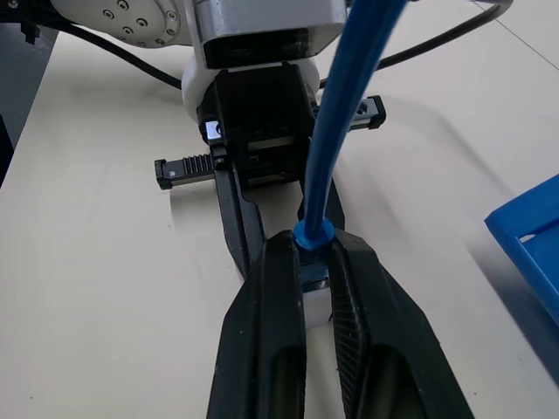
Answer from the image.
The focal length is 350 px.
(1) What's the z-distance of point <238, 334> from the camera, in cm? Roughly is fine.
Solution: 6
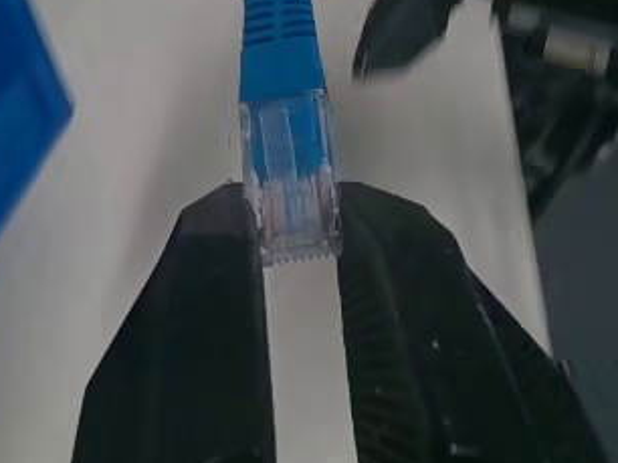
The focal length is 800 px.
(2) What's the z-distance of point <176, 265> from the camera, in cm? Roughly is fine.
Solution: 8
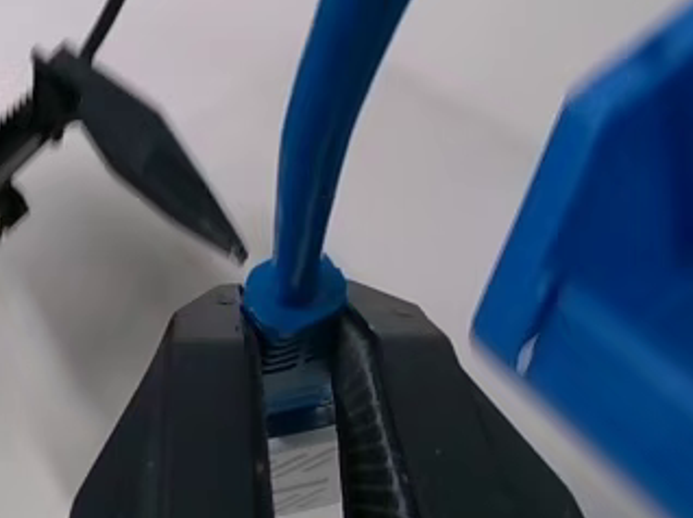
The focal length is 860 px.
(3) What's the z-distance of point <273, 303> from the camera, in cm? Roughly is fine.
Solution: 9
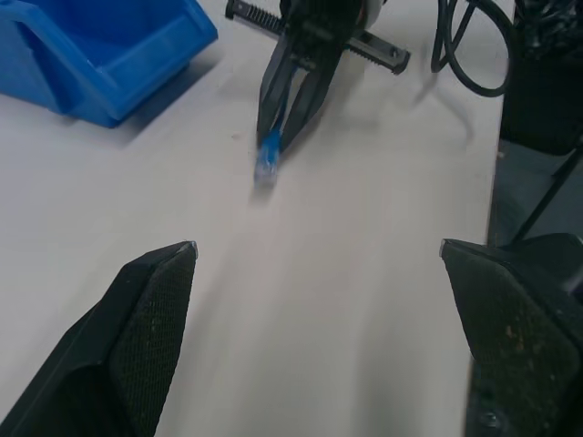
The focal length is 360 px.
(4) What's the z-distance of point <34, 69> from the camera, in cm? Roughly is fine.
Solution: 22
